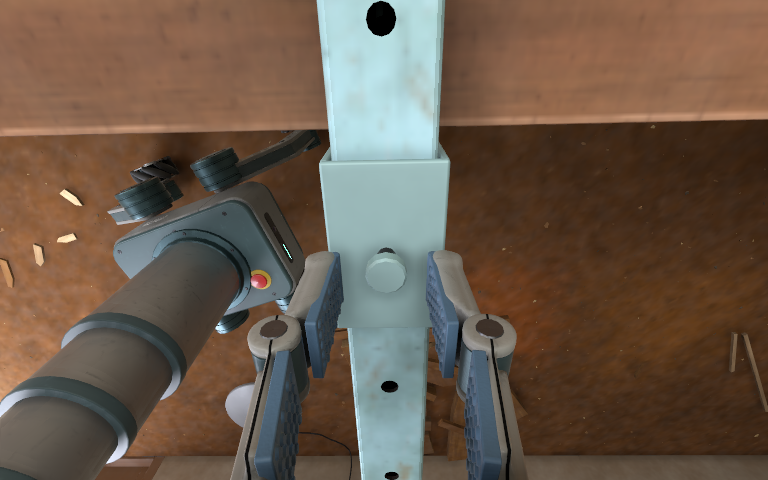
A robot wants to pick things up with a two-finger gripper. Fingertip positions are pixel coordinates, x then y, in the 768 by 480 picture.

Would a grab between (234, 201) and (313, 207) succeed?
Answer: No

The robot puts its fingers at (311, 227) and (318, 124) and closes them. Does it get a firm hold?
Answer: No

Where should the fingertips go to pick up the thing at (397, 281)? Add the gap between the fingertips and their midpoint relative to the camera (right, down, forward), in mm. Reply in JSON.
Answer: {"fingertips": [[343, 258], [429, 259]], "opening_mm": 39, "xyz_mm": [1, 9, 159]}

